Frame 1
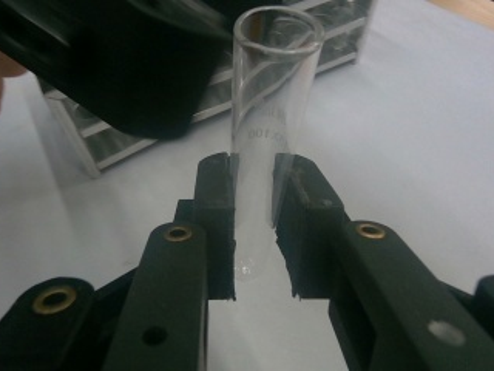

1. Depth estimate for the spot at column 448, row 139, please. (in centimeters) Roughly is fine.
24 centimetres
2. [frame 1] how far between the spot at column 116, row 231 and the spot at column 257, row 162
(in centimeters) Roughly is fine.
15 centimetres
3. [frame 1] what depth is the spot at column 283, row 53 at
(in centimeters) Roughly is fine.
6 centimetres
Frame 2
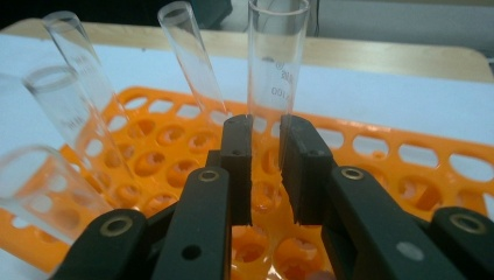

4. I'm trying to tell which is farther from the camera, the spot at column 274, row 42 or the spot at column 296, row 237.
the spot at column 296, row 237
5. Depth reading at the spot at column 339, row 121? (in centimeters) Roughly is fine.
15 centimetres
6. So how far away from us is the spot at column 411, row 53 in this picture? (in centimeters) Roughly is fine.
29 centimetres
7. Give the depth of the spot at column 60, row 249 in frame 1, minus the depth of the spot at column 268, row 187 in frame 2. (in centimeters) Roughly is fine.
9 centimetres
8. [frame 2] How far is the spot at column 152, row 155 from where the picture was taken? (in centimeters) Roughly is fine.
15 centimetres
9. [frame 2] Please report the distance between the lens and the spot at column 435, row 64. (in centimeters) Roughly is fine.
27 centimetres
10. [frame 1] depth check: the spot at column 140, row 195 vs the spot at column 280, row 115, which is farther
the spot at column 140, row 195
